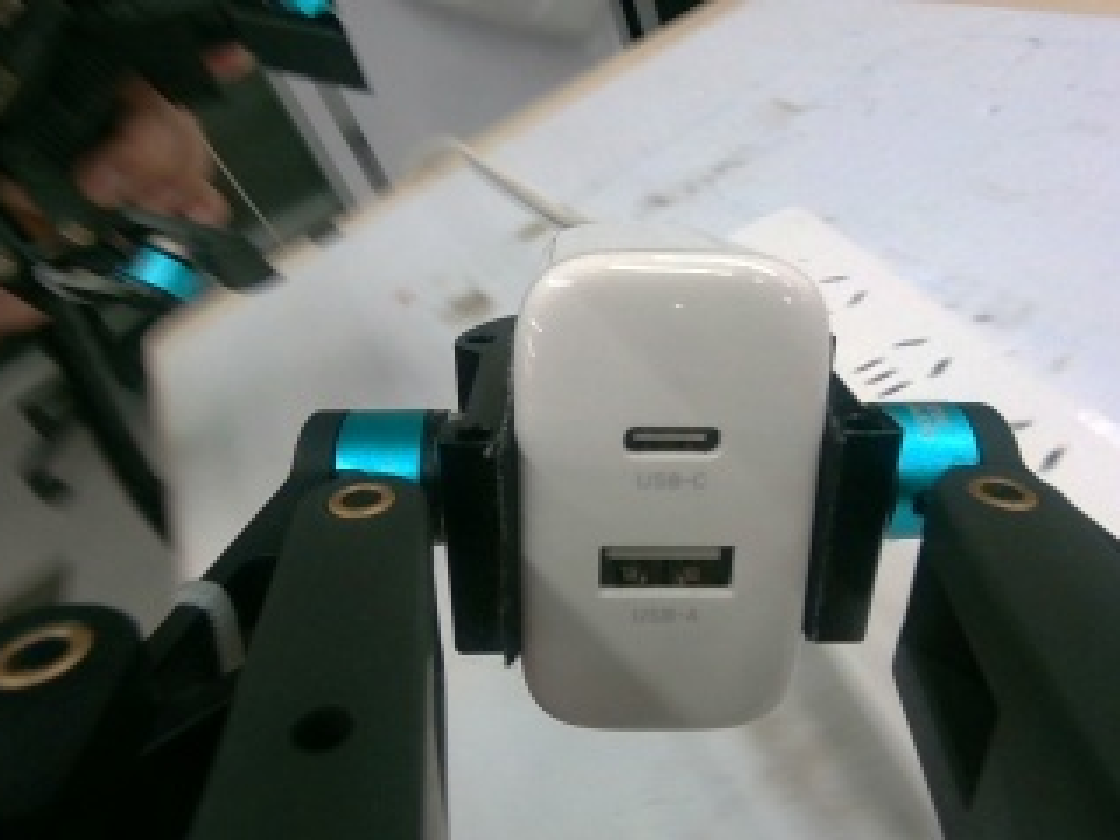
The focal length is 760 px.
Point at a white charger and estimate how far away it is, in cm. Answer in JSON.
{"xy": [673, 323], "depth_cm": 8.5}
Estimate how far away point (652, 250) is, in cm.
8.6
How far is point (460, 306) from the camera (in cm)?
39.2
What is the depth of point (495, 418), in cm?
9.2
